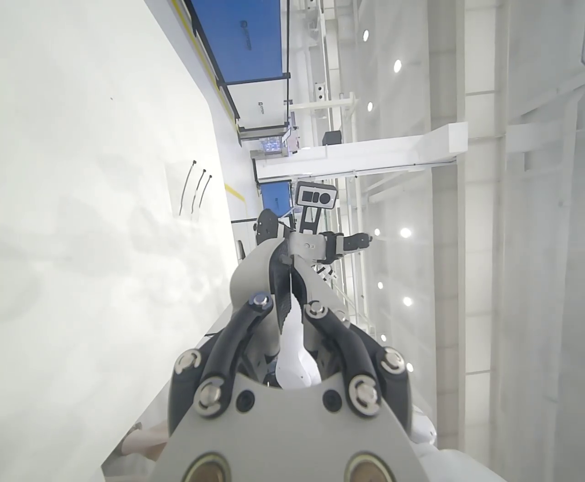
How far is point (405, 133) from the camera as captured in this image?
121.65 inches

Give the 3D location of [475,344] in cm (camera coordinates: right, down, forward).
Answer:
(231.2, 112.7, 248.6)

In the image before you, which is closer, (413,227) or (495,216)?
(495,216)

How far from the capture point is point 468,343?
250.6 centimetres

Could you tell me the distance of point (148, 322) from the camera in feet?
0.91

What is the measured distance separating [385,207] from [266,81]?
9.355 ft

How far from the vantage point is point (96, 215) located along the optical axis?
0.704ft

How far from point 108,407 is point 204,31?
267.8 centimetres

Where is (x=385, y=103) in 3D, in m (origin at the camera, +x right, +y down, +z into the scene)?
(1.628, -2.417, 3.407)

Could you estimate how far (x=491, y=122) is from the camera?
2.10 m

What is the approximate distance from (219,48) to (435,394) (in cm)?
519.4

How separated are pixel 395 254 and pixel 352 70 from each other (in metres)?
3.70

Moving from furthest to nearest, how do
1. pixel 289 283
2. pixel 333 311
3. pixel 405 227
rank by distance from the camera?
pixel 405 227
pixel 289 283
pixel 333 311

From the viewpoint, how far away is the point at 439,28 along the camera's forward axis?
7.476ft

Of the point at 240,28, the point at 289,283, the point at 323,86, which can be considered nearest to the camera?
the point at 289,283

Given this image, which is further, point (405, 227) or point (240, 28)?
point (405, 227)

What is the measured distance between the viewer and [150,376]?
0.873 ft

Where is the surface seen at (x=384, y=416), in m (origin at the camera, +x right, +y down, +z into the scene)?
(0.026, 0.044, 0.055)

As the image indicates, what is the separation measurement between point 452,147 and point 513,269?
143.5 cm

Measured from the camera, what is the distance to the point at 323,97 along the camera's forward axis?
4.12m

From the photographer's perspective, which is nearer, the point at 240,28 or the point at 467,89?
the point at 240,28

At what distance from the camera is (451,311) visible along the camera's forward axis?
2.91m

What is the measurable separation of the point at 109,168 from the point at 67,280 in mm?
137
